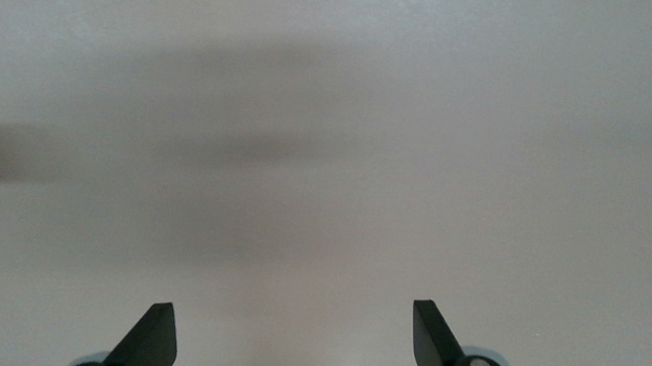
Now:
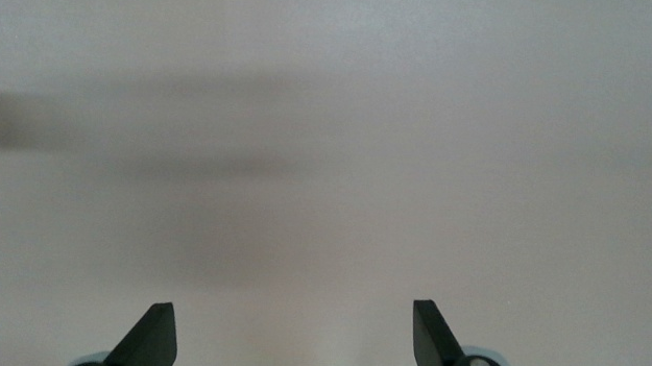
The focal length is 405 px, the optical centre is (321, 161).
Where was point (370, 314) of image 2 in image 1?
[386, 347]
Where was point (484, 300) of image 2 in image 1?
[511, 334]
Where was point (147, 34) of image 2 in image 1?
[135, 59]
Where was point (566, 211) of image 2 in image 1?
[606, 240]
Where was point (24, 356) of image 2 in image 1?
out of view
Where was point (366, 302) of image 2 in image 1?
[381, 335]
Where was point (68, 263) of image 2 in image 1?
[69, 294]
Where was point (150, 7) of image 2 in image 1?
[137, 29]
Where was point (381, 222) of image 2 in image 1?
[395, 253]
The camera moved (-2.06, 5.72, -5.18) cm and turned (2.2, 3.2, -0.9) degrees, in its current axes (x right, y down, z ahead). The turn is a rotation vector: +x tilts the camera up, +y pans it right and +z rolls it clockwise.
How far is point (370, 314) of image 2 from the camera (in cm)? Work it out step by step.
In image 1: (386, 347)
Lens distortion: small
Without the rotation = (386, 347) rotated by (-2.2, -3.2, 0.9) degrees = (361, 366)
Shift in y = 366 − 314 = 52 px
Pixels from centre = 366 − 161 = 205 px
Depth = (focal length × move down − pixels from centre × move ahead) ÷ shift = (405 × 5.72 − 205 × (-5.18)) ÷ 52 = (2316.6 − (-1061.9)) ÷ 52 = 3378.5 ÷ 52 = 65.0 cm
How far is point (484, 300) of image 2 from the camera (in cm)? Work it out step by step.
In image 1: (511, 334)
Lens distortion: small
Without the rotation = (511, 334) rotated by (-2.2, -3.2, 0.9) degrees = (484, 351)
Shift in y = 351 − 300 = 51 px
Pixels from centre = 351 − 161 = 190 px
Depth = (focal length × move down − pixels from centre × move ahead) ÷ shift = (405 × 5.72 − 190 × (-5.18)) ÷ 51 = (2316.6 − (-984.2)) ÷ 51 = 3300.8 ÷ 51 = 64.7 cm
